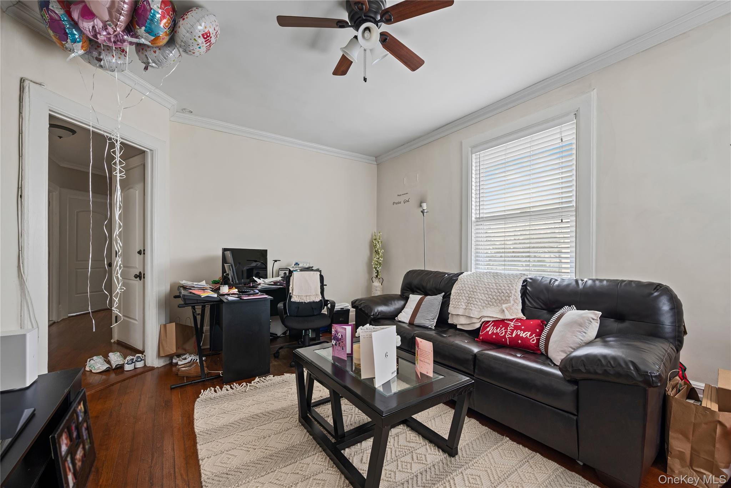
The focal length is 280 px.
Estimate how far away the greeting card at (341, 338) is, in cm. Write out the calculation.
Edges: (341, 323), (341, 357)
Physical size parallel to the image plane ≈ 21.1 cm
Apparent size = 357 − 323 = 34 px
Distance from the camera = focal length × physical size ÷ apparent size = 280 × 21.1 ÷ 34 = 173.8 cm
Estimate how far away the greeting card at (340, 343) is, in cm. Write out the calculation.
Edges: (343, 324), (342, 359)
Physical size parallel to the image plane ≈ 21.5 cm
Apparent size = √((343 − 342)² + (359 − 324)²) = 35 px
Distance from the camera = focal length × physical size ÷ apparent size = 280 × 21.5 ÷ 35 = 172.0 cm
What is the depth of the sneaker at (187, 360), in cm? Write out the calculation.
Edges: (172, 362), (198, 356)
Physical size parallel to the image plane ≈ 26.7 cm
Apparent size = √((198 − 172)² + (362 − 356)²) = 27 px
Distance from the camera = focal length × physical size ÷ apparent size = 280 × 26.7 ÷ 27 = 276.9 cm
